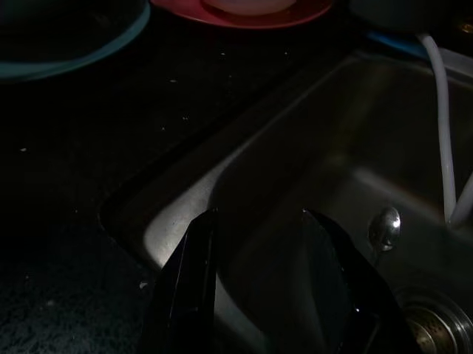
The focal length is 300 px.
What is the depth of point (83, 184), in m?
0.172
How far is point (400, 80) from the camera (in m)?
0.365
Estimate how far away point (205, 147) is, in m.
0.220
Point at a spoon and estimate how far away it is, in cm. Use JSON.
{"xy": [384, 225], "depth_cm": 43.2}
